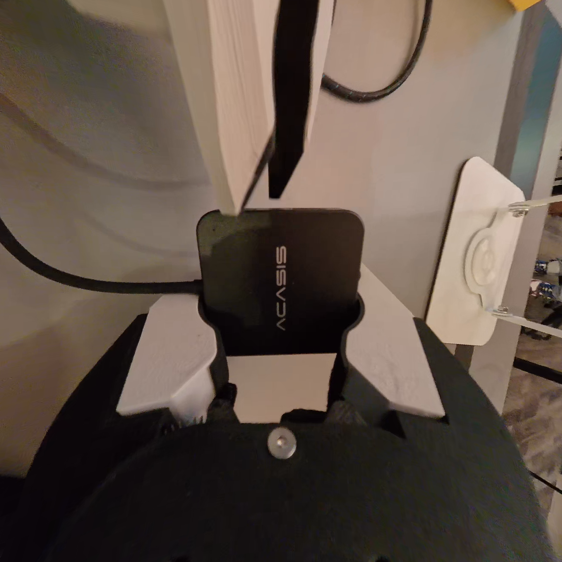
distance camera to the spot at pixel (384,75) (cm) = 21.2
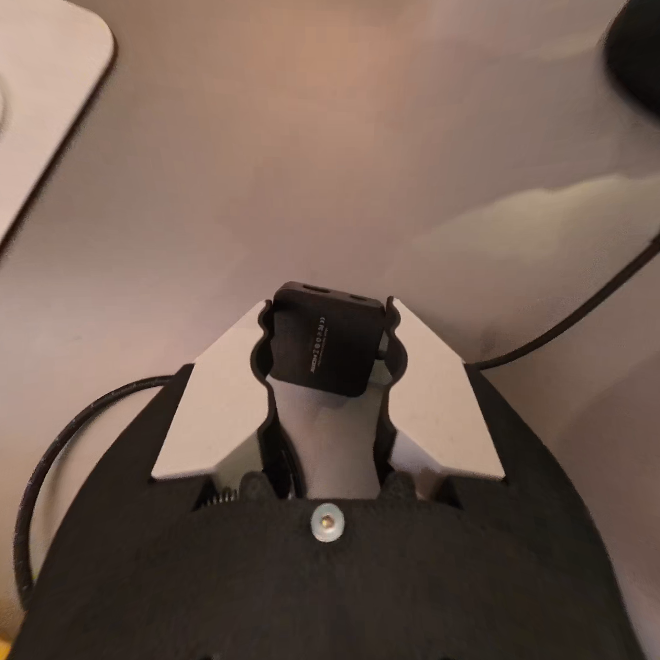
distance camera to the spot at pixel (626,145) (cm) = 18.6
